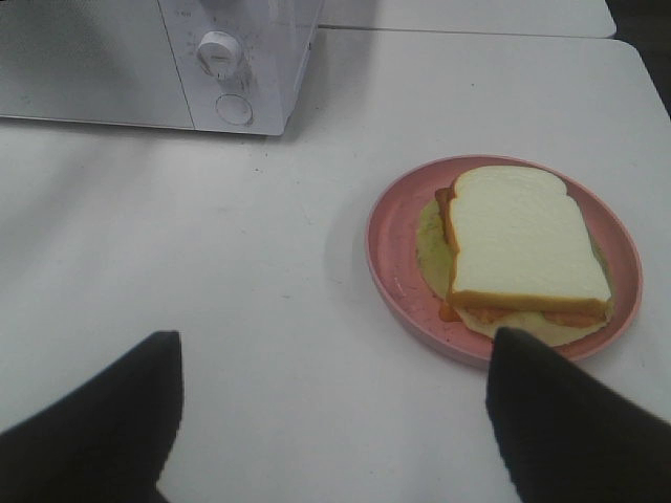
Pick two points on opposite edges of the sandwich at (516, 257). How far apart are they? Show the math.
Real size ≈ 12.1 cm
Edges: (435, 293), (587, 227)
Size in the image = √((587 − 435)² + (293 − 227)²) = 166 px
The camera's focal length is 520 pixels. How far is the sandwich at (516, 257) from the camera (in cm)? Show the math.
Depth = focal length × real size / size in the image = 520 × 12.1 / 166 = 37.9 cm
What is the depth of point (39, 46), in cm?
48.2
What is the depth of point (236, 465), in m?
0.34
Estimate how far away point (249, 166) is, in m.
0.53
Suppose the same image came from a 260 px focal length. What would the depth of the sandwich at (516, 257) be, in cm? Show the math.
Depth = focal length × real size / size in the image = 260 × 12.1 / 166 = 19.0 cm
